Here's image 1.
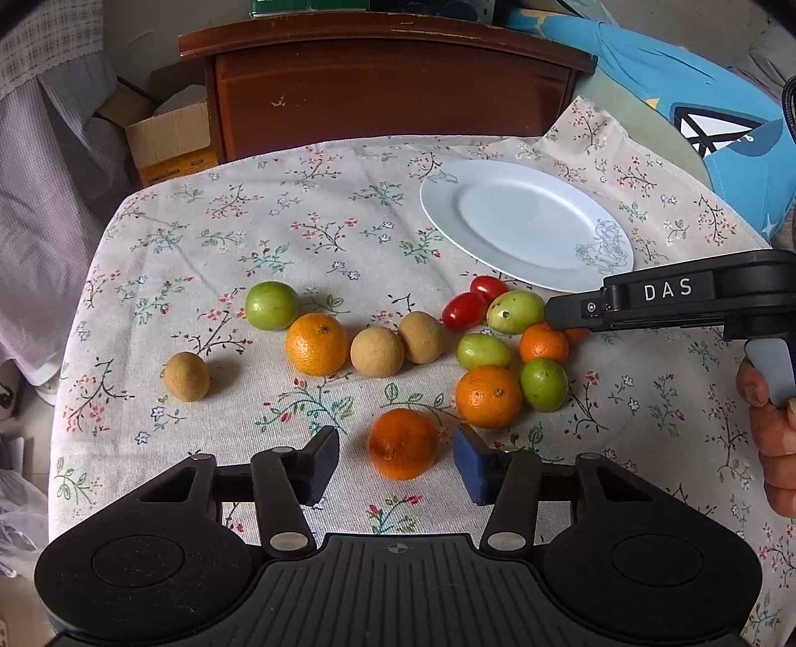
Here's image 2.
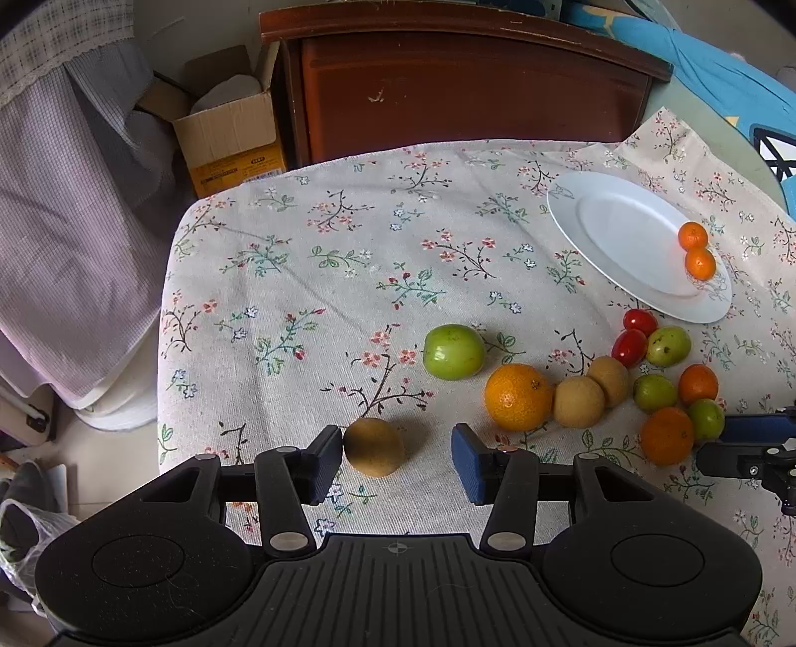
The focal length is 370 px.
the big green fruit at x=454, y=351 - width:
3.3cm
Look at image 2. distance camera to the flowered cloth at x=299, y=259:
25.3cm
